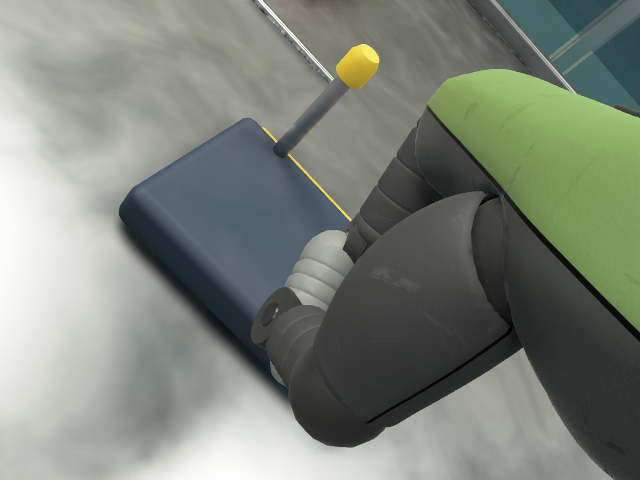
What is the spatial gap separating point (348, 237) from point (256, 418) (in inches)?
4.17

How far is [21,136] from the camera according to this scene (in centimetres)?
21.9

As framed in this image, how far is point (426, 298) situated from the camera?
0.09m

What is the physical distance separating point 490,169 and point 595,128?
1.8 centimetres

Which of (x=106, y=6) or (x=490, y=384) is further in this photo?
(x=490, y=384)

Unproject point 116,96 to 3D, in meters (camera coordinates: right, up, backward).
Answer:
(-0.094, 0.066, -0.259)

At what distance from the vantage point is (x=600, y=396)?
0.210 ft

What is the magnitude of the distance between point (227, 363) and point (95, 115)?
123 mm

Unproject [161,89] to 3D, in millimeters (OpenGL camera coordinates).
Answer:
(-79, 75, -280)

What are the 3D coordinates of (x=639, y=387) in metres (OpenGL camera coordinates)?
(0.033, -0.015, -0.058)

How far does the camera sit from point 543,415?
1.113 ft

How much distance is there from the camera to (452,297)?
0.09m

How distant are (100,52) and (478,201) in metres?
0.23

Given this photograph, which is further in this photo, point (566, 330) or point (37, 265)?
point (37, 265)

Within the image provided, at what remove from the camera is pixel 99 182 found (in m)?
0.23

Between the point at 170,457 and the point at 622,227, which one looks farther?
the point at 170,457

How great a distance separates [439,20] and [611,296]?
0.57 m

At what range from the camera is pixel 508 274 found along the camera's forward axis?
3.12 inches

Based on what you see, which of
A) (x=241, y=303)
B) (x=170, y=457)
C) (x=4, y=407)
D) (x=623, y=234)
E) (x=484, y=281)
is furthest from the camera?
(x=241, y=303)

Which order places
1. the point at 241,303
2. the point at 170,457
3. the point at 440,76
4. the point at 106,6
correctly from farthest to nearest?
the point at 440,76
the point at 106,6
the point at 241,303
the point at 170,457

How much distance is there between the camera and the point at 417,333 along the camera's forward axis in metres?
0.09

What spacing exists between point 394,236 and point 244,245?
5.56 inches

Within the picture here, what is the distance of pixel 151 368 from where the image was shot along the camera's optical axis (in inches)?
8.04
